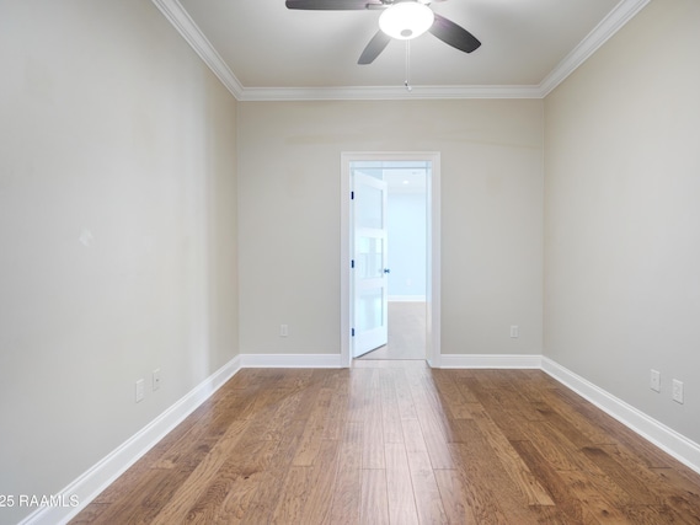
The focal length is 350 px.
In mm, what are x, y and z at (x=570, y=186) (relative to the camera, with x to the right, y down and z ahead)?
(1866, -646, 2894)

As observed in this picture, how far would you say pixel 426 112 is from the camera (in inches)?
134

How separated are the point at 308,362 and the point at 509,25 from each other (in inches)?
127

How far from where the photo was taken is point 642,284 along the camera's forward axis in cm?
211

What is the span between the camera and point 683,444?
5.92 ft

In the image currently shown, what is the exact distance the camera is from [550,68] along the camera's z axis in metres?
2.96

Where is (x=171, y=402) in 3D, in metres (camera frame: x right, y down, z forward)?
(-1.15, 0.91, 2.32)

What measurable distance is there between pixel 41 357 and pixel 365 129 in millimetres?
2958

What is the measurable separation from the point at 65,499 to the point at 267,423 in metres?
1.05

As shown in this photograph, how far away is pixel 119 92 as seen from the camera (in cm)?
185

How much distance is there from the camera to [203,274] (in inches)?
110

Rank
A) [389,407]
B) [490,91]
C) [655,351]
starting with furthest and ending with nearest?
[490,91] > [389,407] > [655,351]

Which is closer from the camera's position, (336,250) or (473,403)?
(473,403)

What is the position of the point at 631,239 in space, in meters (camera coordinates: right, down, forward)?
(1.81, -0.15, 2.19)

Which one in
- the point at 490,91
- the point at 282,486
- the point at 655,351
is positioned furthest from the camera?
the point at 490,91

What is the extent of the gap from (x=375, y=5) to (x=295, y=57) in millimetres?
1187

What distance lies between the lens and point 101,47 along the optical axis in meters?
1.74

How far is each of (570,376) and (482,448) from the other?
55.3 inches

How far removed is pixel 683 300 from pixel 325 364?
9.01 ft

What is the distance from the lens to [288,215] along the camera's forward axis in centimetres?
348

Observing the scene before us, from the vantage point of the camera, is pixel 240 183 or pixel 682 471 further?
pixel 240 183

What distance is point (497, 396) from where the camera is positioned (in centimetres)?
271

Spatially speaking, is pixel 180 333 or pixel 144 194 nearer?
pixel 144 194
